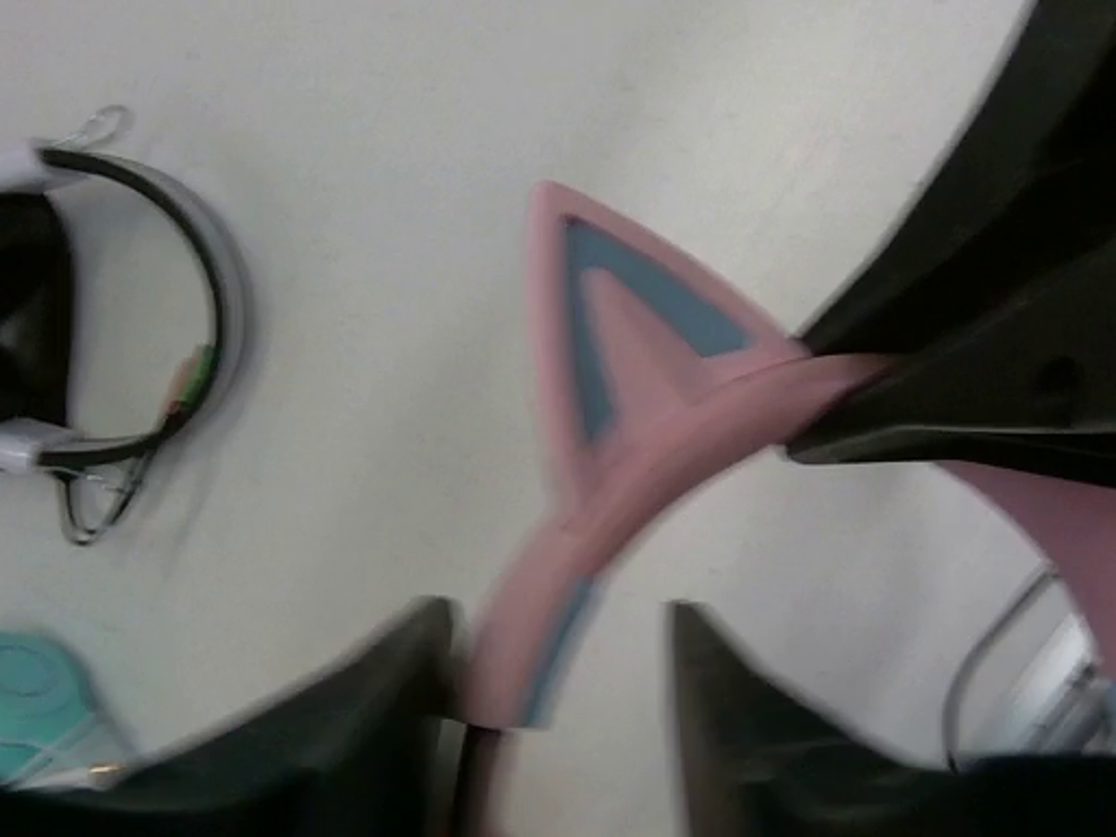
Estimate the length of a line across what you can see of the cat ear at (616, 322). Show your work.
Real size ~ 3.9 cm
Edge pixels: (534, 197), (675, 412)
Size in pixels = sqrt((675 - 534)**2 + (412 - 197)**2) = 257 px
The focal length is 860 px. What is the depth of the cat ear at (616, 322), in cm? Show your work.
Distance = focal length * real size / size in pixels = 860 * 3.9 / 257 = 13.1 cm
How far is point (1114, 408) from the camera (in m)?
0.084
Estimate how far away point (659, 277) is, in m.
0.136
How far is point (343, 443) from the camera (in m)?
0.418
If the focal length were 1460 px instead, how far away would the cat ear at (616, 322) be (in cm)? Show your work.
Distance = focal length * real size / size in pixels = 1460 * 3.9 / 257 = 22.2 cm
